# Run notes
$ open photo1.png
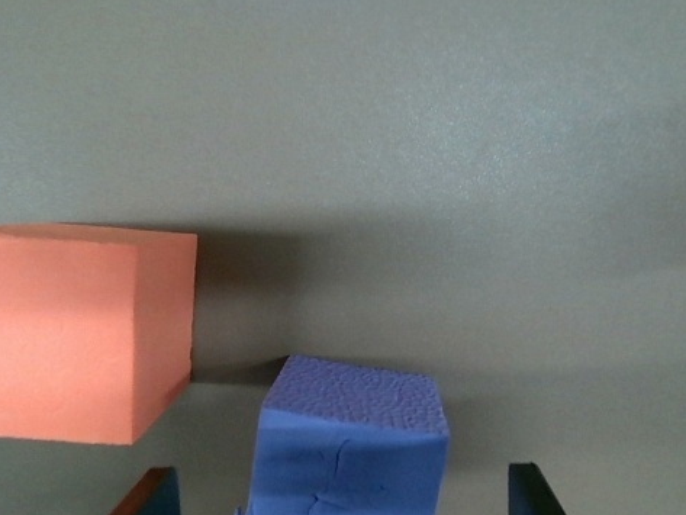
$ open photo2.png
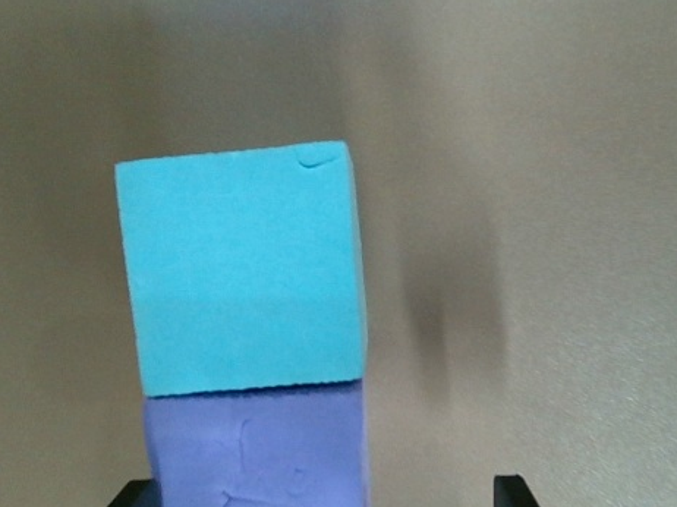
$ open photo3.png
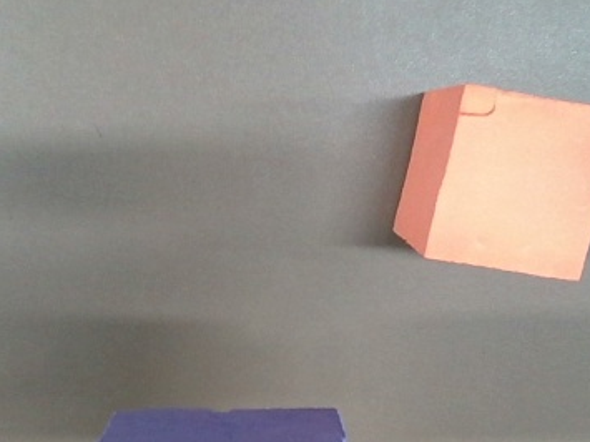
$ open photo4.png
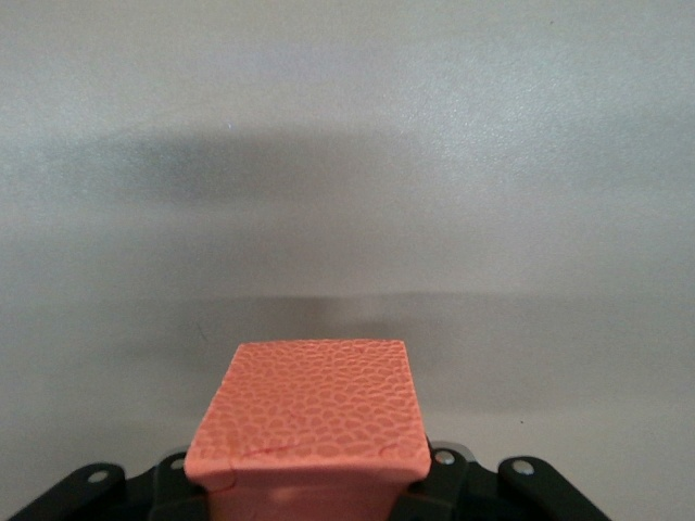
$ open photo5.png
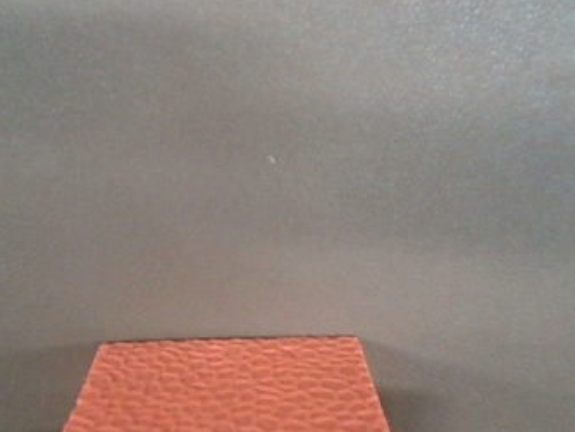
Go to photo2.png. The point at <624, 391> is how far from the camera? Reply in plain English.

It's 18.8 cm away.

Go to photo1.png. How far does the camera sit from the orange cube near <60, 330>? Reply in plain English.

Its depth is about 16.9 cm.

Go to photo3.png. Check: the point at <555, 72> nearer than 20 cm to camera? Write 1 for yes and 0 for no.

0

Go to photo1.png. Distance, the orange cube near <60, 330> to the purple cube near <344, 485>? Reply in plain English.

Approximately 9.6 cm.

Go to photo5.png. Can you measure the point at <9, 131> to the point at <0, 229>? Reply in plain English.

Roughly 2.2 cm.

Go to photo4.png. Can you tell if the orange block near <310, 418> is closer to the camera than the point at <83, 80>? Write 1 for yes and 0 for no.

1

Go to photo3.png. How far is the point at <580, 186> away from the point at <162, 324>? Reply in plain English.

I'd say 18.7 cm.

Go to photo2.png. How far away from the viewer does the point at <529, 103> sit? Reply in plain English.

It's 18.8 cm away.

